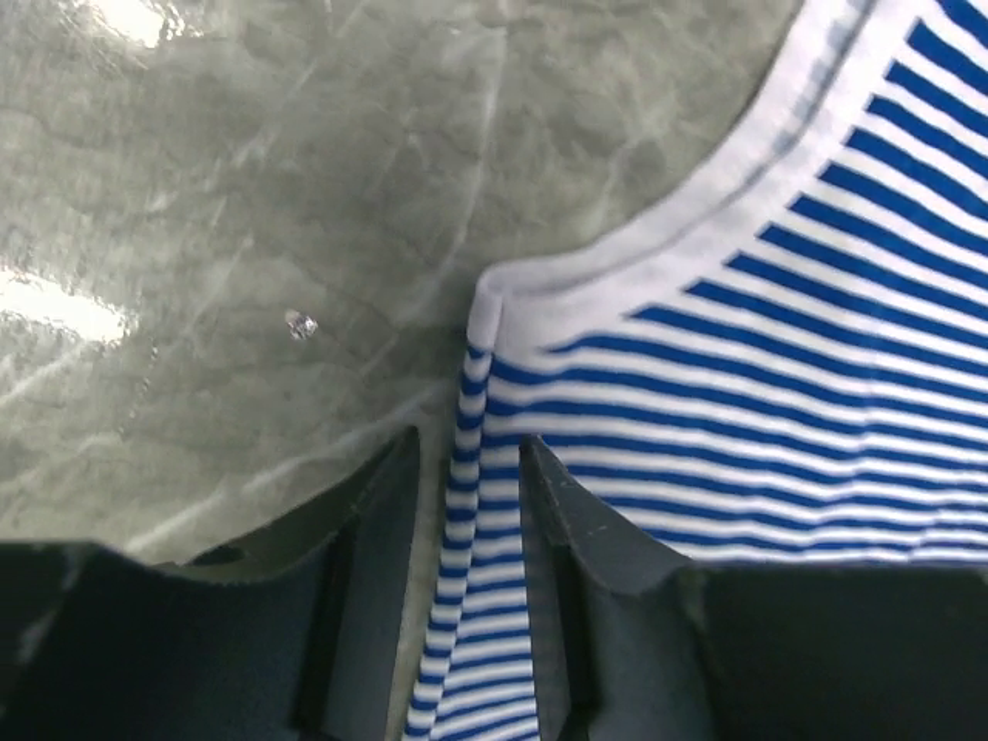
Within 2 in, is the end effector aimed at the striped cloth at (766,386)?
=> No.
